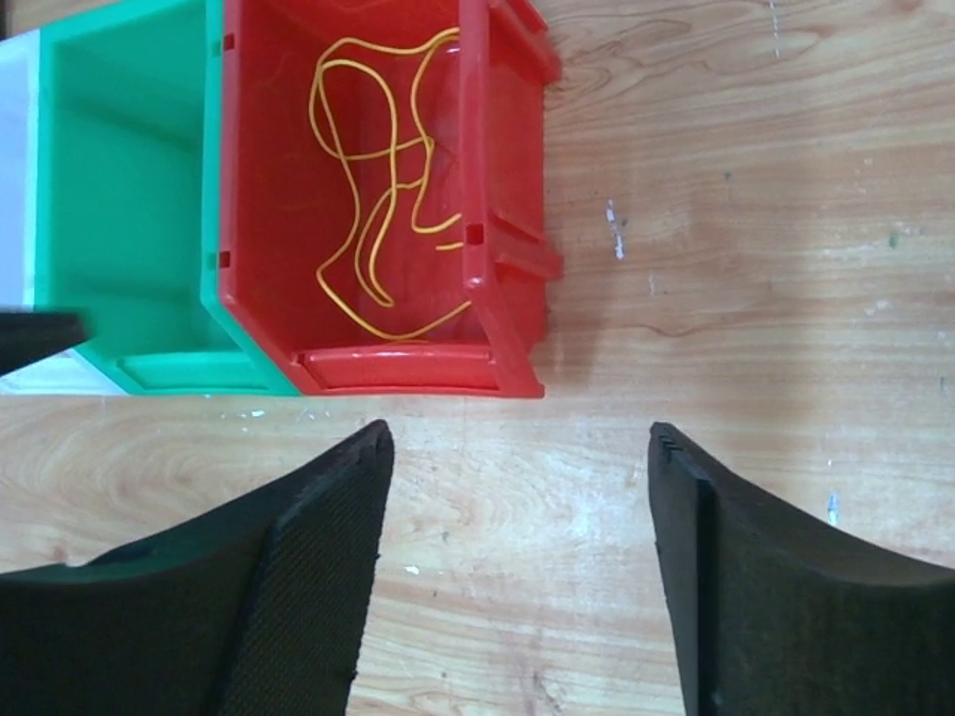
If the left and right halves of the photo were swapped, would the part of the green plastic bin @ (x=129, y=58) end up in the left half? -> No
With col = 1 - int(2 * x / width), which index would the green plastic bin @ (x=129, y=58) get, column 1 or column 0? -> Column 1
